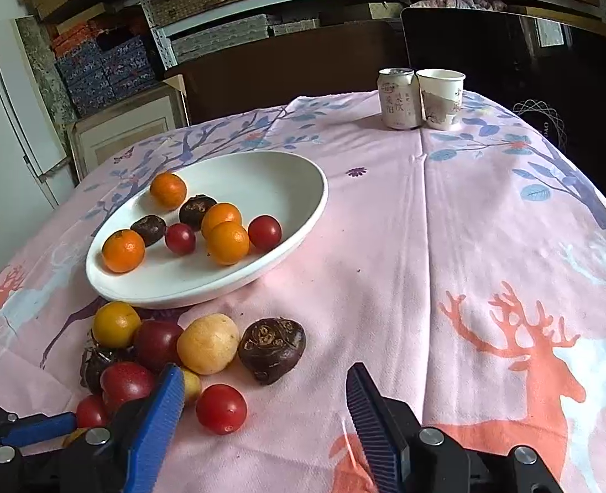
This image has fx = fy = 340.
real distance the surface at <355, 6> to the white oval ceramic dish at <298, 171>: 111.6 cm
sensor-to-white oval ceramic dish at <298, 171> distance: 36.6 cm
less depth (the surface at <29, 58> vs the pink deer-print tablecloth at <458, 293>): The pink deer-print tablecloth at <458, 293>
